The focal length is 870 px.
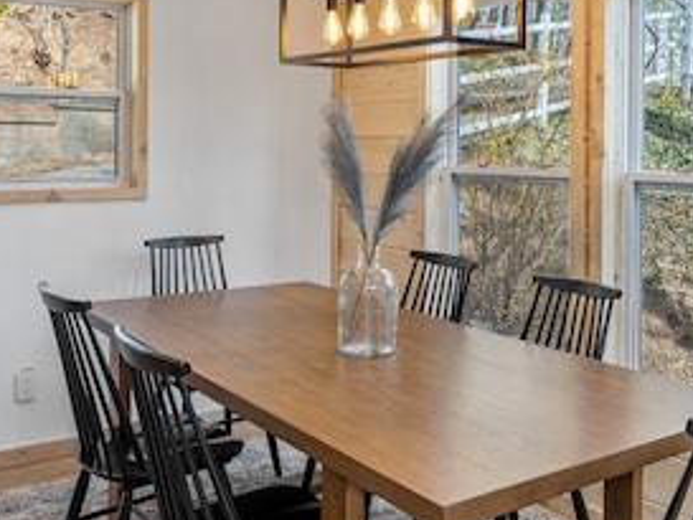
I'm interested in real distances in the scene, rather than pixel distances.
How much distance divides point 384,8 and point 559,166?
1.32 m

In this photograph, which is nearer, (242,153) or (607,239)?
(607,239)

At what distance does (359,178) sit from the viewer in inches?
95.2

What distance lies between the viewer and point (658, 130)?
3.05 metres

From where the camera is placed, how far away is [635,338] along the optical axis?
10.4ft

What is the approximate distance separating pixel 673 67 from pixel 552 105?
22.0 inches

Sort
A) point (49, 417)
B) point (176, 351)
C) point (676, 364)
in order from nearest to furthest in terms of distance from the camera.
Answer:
1. point (176, 351)
2. point (676, 364)
3. point (49, 417)

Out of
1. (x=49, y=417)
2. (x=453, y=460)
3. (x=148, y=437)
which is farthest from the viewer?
(x=49, y=417)

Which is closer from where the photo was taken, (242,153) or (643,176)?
(643,176)

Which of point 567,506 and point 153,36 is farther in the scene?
point 153,36

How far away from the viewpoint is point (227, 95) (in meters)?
4.29

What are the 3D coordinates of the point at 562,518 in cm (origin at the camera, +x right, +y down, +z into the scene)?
(81, 96, 336)

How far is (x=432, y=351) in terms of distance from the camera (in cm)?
250

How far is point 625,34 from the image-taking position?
10.1 ft

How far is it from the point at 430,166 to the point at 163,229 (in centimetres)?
217

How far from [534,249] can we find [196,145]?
1.72 metres

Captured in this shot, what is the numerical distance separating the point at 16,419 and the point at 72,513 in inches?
48.5

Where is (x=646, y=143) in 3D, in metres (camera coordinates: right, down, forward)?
(1.09, -0.43, 3.09)

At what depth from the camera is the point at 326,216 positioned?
4666 mm

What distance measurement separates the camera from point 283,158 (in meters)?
4.49

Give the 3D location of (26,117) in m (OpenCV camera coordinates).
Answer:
(-1.44, -0.65, 3.92)

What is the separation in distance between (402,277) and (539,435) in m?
2.42

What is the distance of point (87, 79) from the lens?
13.2 ft
